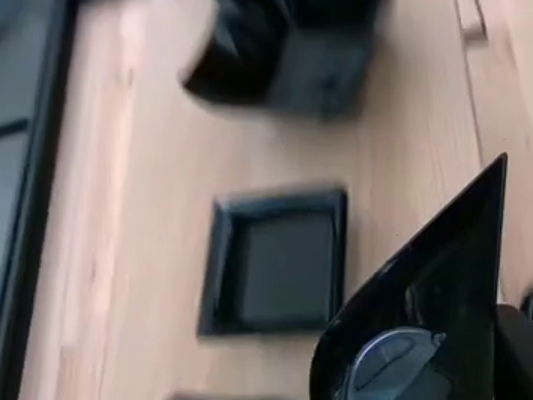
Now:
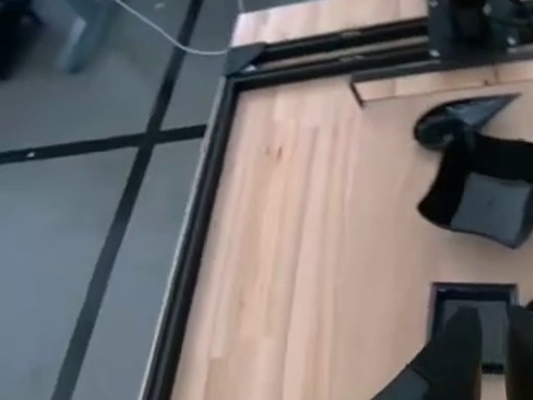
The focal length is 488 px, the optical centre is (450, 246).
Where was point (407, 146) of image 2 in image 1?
hidden
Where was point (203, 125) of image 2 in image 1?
hidden
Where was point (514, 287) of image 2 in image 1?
[343, 190]
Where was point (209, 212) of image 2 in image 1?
[51, 165]
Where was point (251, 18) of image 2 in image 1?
out of view
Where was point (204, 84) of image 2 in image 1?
hidden
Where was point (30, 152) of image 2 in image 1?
out of view
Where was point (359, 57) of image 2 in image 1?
out of view
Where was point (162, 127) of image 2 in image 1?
hidden
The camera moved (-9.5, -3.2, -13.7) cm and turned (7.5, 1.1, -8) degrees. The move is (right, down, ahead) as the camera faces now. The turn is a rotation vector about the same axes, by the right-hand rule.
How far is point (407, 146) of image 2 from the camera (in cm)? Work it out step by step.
Same point in image 1: hidden, so can't triangulate
Estimated depth ≈ 63.6 cm
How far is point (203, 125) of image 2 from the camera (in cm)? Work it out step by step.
Same point in image 1: hidden, so can't triangulate
Estimated depth ≈ 197.8 cm
